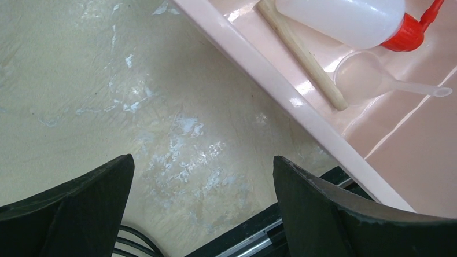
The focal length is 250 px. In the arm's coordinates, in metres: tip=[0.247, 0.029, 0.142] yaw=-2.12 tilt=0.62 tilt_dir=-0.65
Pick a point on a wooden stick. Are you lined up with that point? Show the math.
Wooden stick: pixel (275, 19)
Where the gripper would land, going straight down: (198, 115)
Gap right in the image ~ 0.077 m
Gap up in the image ~ 0.101 m
Image right, in the arm's axes = (cos(yaw), sin(yaw)) = (cos(-2.12), sin(-2.12)) = (-0.522, -0.853)
Image up, in the arm's axes = (-sin(yaw), cos(yaw)) = (0.853, -0.522)
Move = gap right * image right + gap up * image up = 0.077 * (-0.522, -0.853) + 0.101 * (0.853, -0.522) = (0.046, -0.118) m
Target = tip + move = (0.247, 0.029) + (0.046, -0.118) = (0.293, -0.089) m
Length of the move = sqrt(0.046**2 + (-0.118)**2) = 0.127 m
Lined up (within 0.02 m)? 0.127 >= 0.02, so no
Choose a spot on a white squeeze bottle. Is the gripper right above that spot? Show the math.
White squeeze bottle: pixel (350, 8)
Where the gripper would land, going straight down: (198, 115)
Gap right in the image ~ 0.132 m
Gap up in the image ~ 0.106 m
Image right, in the arm's axes = (cos(yaw), sin(yaw)) = (cos(-2.12), sin(-2.12)) = (-0.522, -0.853)
Image up, in the arm's axes = (-sin(yaw), cos(yaw)) = (0.853, -0.522)
Move = gap right * image right + gap up * image up = 0.132 * (-0.522, -0.853) + 0.106 * (0.853, -0.522) = (0.022, -0.168) m
Target = tip + move = (0.247, 0.029) + (0.022, -0.168) = (0.269, -0.139) m
Length of the move = sqrt(0.022**2 + (-0.168)**2) = 0.169 m
Lined up (within 0.02 m)? 0.169 >= 0.02, so no
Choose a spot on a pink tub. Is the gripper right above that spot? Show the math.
Pink tub: pixel (389, 138)
Where the gripper would land, going straight down: (198, 115)
Gap right in the image ~ 0.203 m
Gap up in the image ~ -0.019 m
Image right, in the arm's axes = (cos(yaw), sin(yaw)) = (cos(-2.12), sin(-2.12)) = (-0.522, -0.853)
Image up, in the arm's axes = (-sin(yaw), cos(yaw)) = (0.853, -0.522)
Move = gap right * image right + gap up * image up = 0.203 * (-0.522, -0.853) + (-0.019) * (0.853, -0.522) = (-0.122, -0.163) m
Target = tip + move = (0.247, 0.029) + (-0.122, -0.163) = (0.125, -0.134) m
Length of the move = sqrt((-0.122)**2 + (-0.163)**2) = 0.204 m
Lined up (within 0.02 m)? 0.204 >= 0.02, so no
